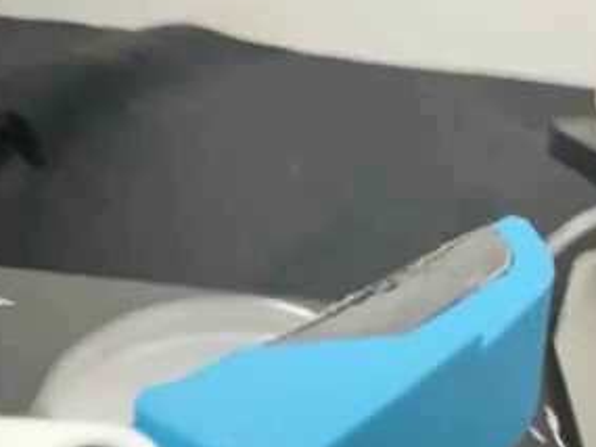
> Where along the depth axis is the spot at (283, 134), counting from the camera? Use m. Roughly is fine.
0.81 m
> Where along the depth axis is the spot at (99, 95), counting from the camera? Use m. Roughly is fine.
0.82 m
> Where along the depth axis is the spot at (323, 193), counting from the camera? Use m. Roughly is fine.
0.71 m
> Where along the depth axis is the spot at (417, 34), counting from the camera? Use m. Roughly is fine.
1.06 m
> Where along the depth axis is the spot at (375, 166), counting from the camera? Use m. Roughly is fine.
0.76 m
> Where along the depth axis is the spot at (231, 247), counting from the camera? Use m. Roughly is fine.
0.62 m
